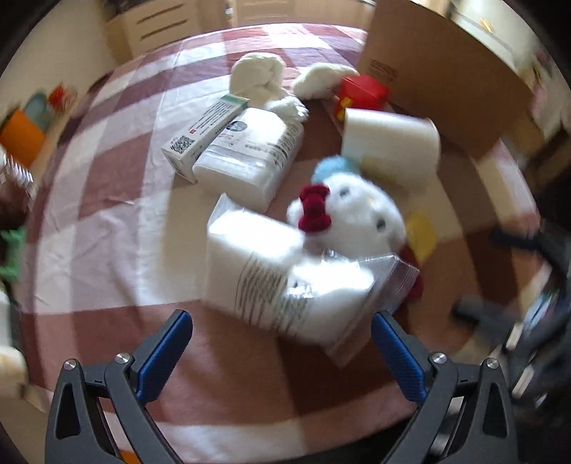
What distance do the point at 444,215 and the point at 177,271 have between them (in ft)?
0.859

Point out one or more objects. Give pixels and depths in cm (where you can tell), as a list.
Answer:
- red box [362,93]: 16.2 cm
- white pack [250,157]: 14.5 cm
- bag [286,282]: 11.1 cm
- towel [259,77]: 17.5 cm
- desk [107,232]: 17.1 cm
- blue ball [332,170]

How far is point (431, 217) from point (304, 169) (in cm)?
13.6

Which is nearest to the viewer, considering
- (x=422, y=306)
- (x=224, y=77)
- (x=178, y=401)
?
(x=178, y=401)

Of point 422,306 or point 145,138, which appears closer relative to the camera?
point 422,306

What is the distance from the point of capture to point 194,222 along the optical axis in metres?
0.175

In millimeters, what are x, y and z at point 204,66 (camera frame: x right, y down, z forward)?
(-132, -308, 265)

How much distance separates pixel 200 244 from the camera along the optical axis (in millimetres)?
169

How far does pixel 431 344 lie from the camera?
5.58 inches

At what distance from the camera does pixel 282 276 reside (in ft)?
0.366

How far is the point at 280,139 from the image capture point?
0.500ft

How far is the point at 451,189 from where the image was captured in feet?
0.636

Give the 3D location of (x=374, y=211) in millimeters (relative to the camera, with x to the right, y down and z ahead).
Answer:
(54, -20, 117)

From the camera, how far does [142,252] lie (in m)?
0.166

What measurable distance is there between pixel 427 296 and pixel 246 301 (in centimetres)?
15.2

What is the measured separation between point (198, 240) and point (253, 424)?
155mm

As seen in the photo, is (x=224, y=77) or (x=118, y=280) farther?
(x=224, y=77)

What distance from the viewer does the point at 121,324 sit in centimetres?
14.5
